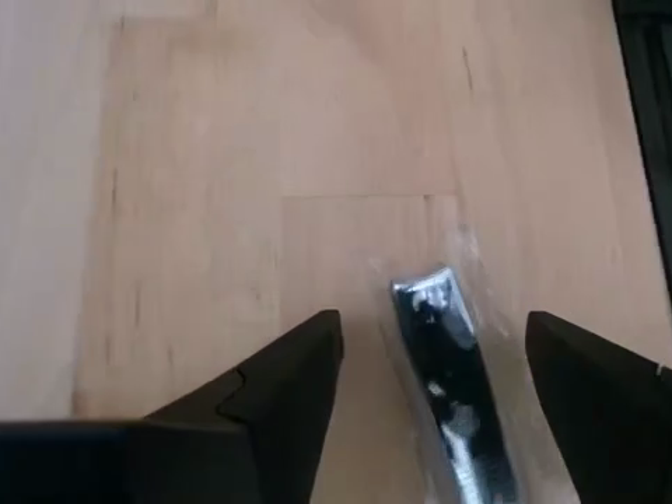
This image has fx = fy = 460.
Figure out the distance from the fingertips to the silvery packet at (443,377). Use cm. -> 1.4 centimetres.
